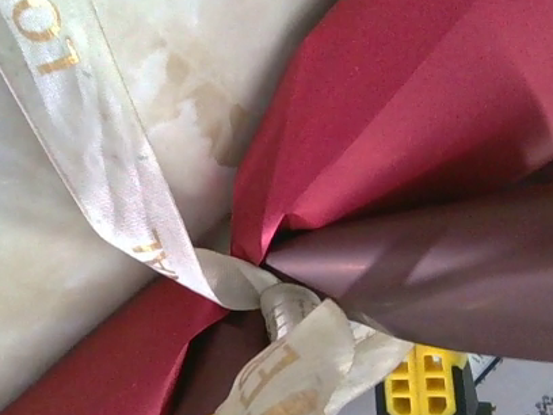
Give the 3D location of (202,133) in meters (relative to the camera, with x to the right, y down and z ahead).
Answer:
(-0.025, -0.025, 0.180)

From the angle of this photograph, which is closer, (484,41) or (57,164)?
(57,164)

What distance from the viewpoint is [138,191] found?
137 mm

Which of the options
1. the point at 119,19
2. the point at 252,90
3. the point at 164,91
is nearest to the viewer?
the point at 119,19

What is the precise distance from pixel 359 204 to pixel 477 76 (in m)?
0.053

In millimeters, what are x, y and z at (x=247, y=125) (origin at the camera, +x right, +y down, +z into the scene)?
(-11, -29, 195)

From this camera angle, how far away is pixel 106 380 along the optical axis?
179mm

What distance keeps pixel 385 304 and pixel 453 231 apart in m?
0.030

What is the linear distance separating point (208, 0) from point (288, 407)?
114 mm

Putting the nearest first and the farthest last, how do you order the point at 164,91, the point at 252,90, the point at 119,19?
the point at 119,19
the point at 164,91
the point at 252,90

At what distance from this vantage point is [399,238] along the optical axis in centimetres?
16.5

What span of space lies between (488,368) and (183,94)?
54.8cm

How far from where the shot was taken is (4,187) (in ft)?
0.448

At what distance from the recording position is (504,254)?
0.512 feet

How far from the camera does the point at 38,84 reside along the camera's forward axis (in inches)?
4.71

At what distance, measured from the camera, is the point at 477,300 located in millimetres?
158

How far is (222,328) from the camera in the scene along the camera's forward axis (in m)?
0.185

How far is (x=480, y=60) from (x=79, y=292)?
0.498 ft

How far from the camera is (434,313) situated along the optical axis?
0.163 m

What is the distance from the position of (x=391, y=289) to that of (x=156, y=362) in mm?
82

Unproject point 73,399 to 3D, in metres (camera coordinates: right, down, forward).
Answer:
(-0.071, 0.067, 0.179)

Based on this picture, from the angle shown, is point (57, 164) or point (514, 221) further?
point (514, 221)

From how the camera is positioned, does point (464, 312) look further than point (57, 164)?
Yes
